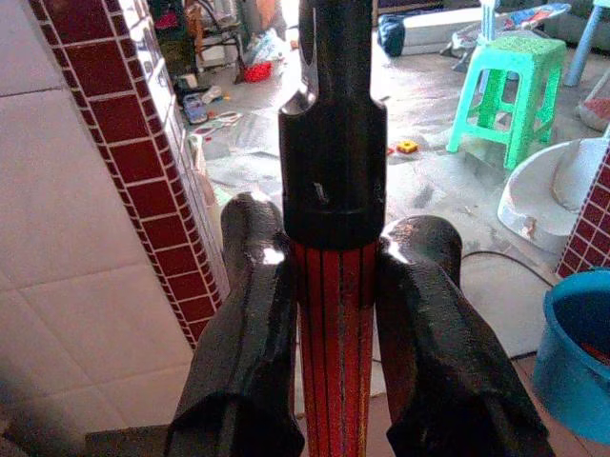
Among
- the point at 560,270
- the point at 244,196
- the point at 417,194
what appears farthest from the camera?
the point at 417,194

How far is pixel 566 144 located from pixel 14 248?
1.392 m

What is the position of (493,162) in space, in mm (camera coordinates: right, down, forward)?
(724, -256, 1517)

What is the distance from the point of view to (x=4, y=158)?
0.406m

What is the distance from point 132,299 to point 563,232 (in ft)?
3.769

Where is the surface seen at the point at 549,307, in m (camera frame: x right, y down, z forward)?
(0.452, 0.151, 0.724)

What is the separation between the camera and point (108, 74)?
37.1 cm

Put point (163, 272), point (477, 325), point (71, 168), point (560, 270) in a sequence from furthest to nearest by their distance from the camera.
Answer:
point (560, 270) > point (163, 272) > point (71, 168) > point (477, 325)

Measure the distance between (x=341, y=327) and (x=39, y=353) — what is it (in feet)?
2.226

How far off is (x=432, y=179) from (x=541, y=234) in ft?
1.520

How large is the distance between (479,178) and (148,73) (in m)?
1.330

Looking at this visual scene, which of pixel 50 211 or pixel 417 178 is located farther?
pixel 417 178

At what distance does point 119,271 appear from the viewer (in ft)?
1.708

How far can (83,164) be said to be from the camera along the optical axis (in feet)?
1.385

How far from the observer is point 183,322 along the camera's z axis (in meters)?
0.595

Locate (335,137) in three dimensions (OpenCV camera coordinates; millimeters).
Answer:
(5, -16, 71)

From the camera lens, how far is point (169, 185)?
449 mm

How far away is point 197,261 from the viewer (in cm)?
52.2

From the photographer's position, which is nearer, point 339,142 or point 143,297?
point 339,142

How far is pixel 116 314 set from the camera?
0.569 meters

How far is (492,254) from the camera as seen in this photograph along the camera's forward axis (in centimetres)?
114.1

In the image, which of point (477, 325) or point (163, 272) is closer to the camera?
point (477, 325)
